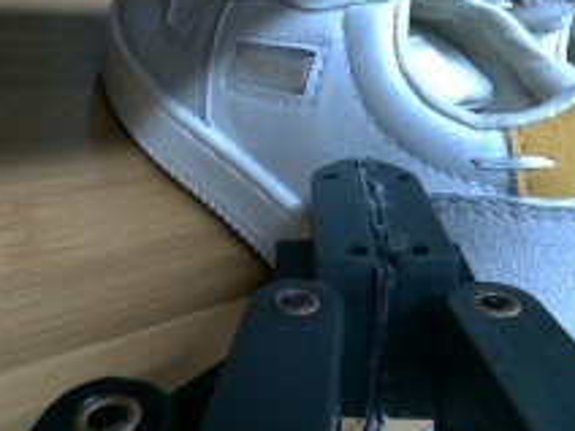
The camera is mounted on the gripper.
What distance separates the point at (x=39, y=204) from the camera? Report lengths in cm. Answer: 13.5 centimeters, roughly.
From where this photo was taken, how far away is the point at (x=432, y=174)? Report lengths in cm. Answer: 10.9 centimeters or so.
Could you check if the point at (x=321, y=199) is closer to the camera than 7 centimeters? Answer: no
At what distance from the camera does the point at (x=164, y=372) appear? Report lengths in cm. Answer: It's about 11.4 centimeters away.
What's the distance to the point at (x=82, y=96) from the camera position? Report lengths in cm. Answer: It's 16.7 centimeters away.
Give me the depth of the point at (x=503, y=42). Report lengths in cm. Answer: Somewhere near 12.7 centimeters.
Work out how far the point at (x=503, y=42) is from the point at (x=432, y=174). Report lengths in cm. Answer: About 4.1 centimeters, straight-line.
